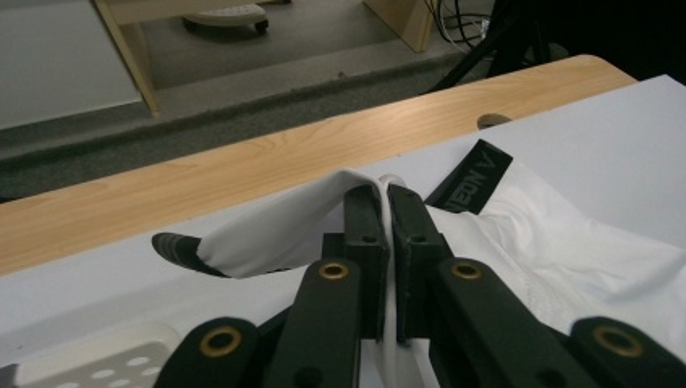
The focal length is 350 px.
(1) I want to know how far pixel 647,188 is from the camera. (in inches) Round it.
Solution: 13
(2) Pixel 156,39 is how far from the camera? (in inches) Round it.
Solution: 63
(3) Please tell me the depth of pixel 418,264 as seen from the camera. (in inches) Round it.
Solution: 3
(4) Give me the depth of pixel 429,322. (in inches) Round it.
Solution: 3
(5) 20 inches: is pixel 541,36 farther than that from the camera? Return a boolean.
Solution: true
(6) Could you tell me how far apart pixel 429,322 and pixel 156,39 really are? (in inches) Round it.
Solution: 75
